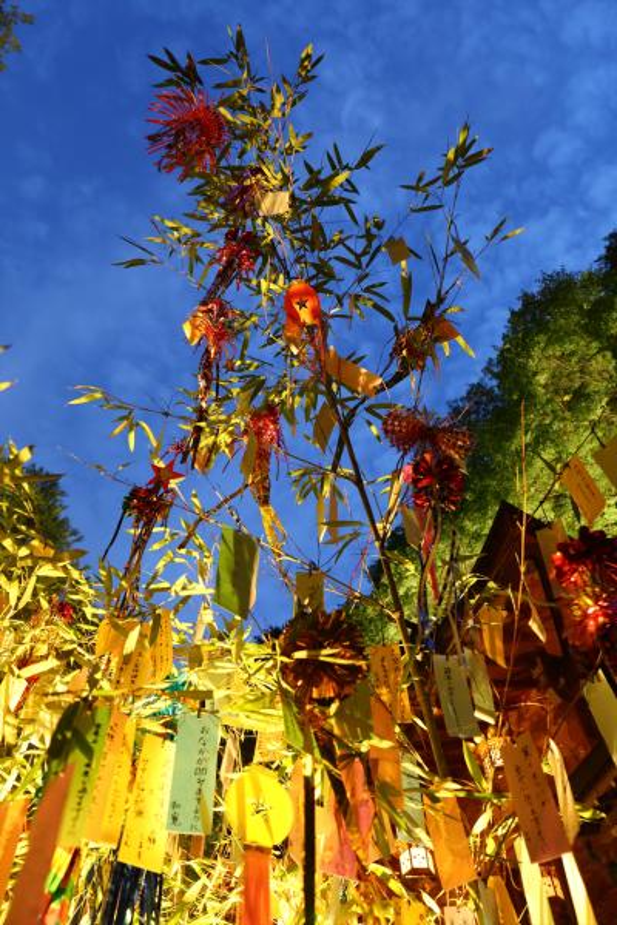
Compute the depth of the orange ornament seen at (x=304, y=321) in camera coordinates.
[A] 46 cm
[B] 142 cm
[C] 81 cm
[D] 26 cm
[B]
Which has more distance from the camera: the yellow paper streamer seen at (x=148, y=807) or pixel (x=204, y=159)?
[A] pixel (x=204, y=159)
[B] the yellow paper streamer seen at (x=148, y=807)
[A]
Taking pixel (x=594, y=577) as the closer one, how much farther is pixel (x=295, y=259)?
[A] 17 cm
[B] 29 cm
[B]
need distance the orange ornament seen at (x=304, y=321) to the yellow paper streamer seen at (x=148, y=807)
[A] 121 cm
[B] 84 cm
[B]
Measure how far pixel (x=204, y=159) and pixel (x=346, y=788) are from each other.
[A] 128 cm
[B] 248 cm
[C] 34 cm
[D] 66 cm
[A]
